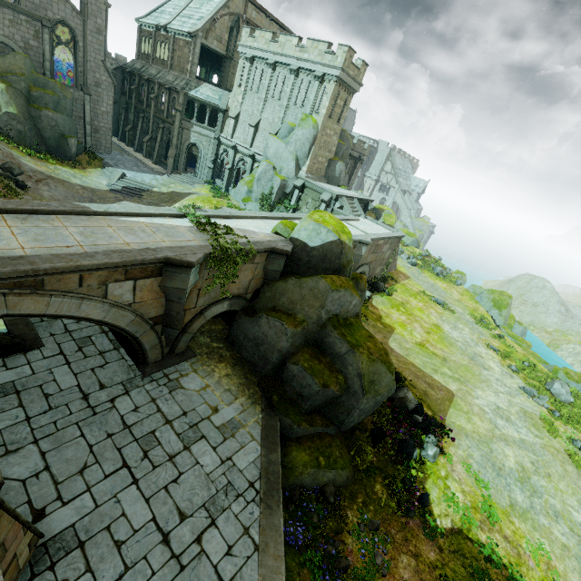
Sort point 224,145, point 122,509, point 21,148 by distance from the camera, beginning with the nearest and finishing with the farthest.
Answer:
point 122,509
point 21,148
point 224,145

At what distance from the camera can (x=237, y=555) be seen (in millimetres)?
7590

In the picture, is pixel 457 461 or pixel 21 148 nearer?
pixel 457 461

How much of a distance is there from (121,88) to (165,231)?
4339 centimetres

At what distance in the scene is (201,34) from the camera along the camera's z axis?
31688 mm

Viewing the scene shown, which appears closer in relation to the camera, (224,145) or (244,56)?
(244,56)

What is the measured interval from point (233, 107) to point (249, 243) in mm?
28810

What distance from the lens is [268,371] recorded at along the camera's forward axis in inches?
505

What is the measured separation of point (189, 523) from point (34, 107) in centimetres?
3550

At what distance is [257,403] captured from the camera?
11.8m

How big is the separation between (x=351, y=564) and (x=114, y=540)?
706cm

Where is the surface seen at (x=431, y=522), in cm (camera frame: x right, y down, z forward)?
(520, 855, 1070)

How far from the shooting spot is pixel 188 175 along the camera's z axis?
3681cm

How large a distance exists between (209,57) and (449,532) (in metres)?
59.4

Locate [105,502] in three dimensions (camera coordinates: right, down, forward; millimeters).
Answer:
(-4834, 5547, 7602)

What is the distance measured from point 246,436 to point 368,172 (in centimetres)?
6909

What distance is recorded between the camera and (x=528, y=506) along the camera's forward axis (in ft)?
41.0

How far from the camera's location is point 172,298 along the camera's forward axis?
10344 millimetres

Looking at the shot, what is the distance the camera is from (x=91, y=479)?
7.91 meters

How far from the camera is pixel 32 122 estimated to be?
85.8ft

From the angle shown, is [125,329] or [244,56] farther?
[244,56]

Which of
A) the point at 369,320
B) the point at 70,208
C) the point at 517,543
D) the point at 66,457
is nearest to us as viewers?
the point at 66,457

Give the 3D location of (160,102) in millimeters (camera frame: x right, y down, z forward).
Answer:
(-16032, -23182, 35750)
